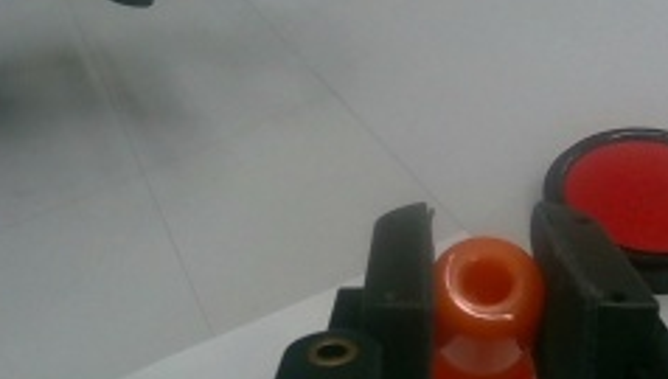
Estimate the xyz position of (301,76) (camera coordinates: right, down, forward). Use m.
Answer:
(-0.015, -0.055, 0.311)

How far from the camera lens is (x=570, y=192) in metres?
0.200

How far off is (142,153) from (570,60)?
201 millimetres

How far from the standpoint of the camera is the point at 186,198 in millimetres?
259

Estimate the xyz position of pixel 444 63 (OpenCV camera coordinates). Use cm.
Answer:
(5.5, -6.1, 29.6)

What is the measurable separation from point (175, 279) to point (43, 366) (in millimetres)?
48

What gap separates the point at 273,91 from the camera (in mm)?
306

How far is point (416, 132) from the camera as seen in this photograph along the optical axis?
260 mm

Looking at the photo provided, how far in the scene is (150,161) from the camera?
0.926ft

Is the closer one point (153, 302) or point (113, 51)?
point (153, 302)

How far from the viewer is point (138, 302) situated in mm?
222

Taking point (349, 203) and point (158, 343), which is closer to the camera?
point (158, 343)

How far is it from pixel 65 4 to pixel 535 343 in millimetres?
420

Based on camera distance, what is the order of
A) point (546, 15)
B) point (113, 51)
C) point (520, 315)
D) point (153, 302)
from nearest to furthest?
1. point (520, 315)
2. point (153, 302)
3. point (546, 15)
4. point (113, 51)

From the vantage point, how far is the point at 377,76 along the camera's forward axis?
29.9cm

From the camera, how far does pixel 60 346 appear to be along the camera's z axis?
0.214 m

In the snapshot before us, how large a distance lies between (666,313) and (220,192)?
0.568 feet

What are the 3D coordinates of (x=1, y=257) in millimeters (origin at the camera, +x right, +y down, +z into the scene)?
(-126, 26, 254)

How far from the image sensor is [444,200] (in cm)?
22.8

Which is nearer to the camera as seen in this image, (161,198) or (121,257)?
(121,257)

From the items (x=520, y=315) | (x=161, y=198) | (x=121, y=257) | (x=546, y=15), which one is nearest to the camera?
(x=520, y=315)

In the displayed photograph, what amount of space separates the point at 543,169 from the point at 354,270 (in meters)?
0.083

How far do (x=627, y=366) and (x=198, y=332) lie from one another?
0.540ft
